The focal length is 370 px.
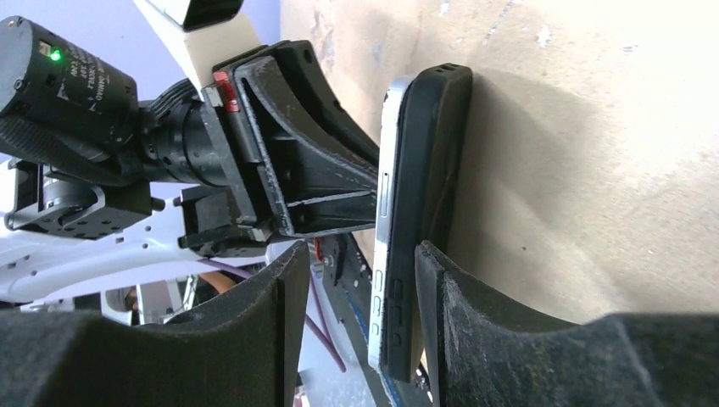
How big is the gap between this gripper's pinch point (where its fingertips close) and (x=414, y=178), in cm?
3.5

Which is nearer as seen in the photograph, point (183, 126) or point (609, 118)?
point (609, 118)

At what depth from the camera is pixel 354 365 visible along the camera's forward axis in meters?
0.410

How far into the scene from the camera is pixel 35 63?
0.523 ft

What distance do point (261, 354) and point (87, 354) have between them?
47mm

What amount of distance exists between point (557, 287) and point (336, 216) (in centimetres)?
11.9

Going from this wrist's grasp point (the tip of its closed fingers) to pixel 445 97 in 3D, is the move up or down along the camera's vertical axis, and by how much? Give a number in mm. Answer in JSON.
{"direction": "up", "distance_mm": 58}

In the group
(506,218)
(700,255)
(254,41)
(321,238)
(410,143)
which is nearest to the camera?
(700,255)

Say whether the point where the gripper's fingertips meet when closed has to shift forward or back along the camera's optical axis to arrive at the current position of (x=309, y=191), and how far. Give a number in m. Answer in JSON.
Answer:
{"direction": "forward", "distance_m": 0.057}

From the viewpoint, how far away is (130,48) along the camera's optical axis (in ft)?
1.720

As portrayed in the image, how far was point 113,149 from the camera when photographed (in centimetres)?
20.9

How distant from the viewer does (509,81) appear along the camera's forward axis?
0.160 metres

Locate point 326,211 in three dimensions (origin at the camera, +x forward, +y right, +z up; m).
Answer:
(0.215, -0.023, -0.001)

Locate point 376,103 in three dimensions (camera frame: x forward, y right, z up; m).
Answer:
(0.284, 0.008, 0.082)

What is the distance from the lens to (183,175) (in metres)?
0.227

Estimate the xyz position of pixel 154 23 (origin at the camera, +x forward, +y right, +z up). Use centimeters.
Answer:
(16.7, -9.7, 8.5)

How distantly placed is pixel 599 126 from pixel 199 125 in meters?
0.194

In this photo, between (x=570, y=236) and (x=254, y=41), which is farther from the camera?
(x=254, y=41)

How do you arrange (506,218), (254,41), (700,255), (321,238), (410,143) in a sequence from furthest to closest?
1. (321,238)
2. (254,41)
3. (506,218)
4. (410,143)
5. (700,255)

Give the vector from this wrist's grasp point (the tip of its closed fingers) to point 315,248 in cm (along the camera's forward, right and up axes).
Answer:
(31.3, -6.2, -3.4)

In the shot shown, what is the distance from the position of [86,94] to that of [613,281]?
24.6 cm

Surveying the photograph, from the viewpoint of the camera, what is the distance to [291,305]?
107 millimetres

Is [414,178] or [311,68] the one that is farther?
[311,68]

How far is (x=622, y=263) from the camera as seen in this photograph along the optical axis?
4.95 inches

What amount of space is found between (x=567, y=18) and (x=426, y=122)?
0.203 feet

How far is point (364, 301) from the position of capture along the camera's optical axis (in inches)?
14.29
